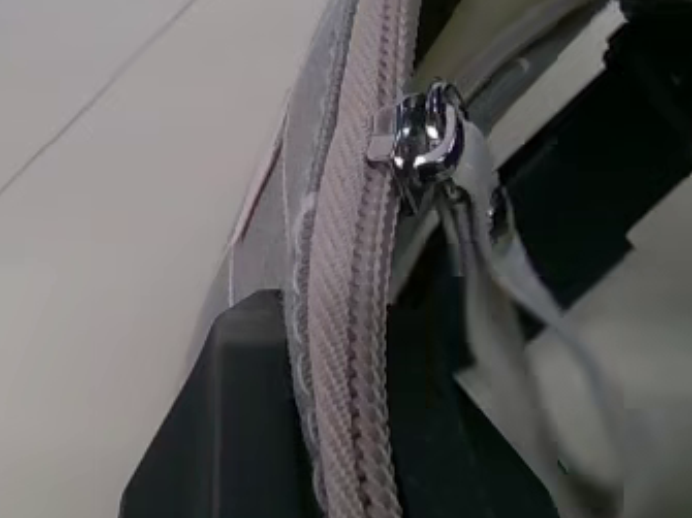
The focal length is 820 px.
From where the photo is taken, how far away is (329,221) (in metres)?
0.071

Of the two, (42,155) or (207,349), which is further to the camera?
(42,155)

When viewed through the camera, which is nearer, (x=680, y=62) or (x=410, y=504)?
(x=410, y=504)

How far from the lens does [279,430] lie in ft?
0.213

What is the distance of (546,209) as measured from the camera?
0.139m

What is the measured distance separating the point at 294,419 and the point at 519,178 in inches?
3.25

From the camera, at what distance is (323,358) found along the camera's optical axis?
0.213 feet

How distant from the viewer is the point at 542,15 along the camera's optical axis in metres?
0.123

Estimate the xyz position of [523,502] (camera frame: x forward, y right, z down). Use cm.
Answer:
(6.4, 1.3, 1.8)

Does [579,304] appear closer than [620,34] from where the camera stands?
No

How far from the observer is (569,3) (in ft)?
0.410

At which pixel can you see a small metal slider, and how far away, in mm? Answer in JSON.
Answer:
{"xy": [424, 139], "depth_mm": 74}

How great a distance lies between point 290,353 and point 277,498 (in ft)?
0.045

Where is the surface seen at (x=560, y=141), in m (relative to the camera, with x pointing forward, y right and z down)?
(0.135, 0.033, -0.019)

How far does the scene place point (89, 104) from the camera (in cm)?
33.8

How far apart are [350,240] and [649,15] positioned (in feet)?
0.284

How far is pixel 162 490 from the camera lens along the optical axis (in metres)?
0.063

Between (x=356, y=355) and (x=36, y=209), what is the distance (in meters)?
0.251
